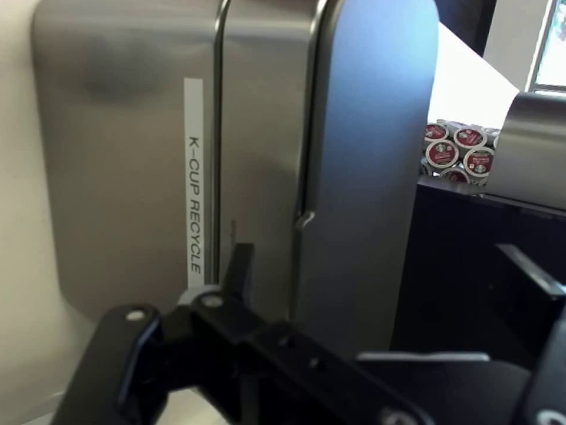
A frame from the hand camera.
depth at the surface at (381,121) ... 21 cm
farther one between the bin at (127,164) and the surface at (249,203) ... the bin at (127,164)
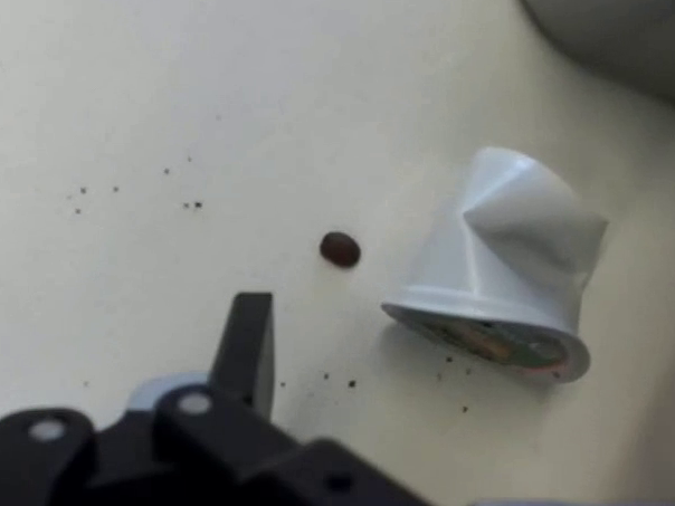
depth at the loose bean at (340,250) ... 21 cm
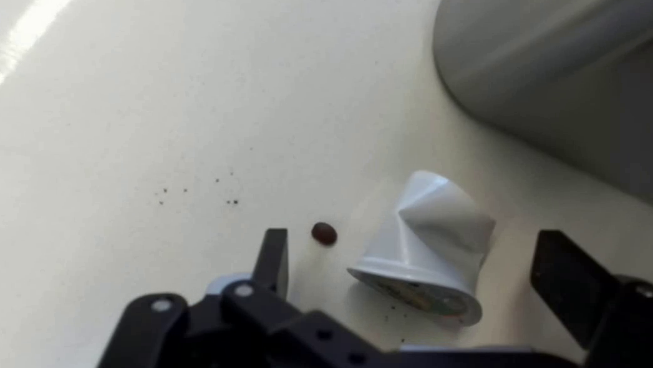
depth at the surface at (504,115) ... 18 cm
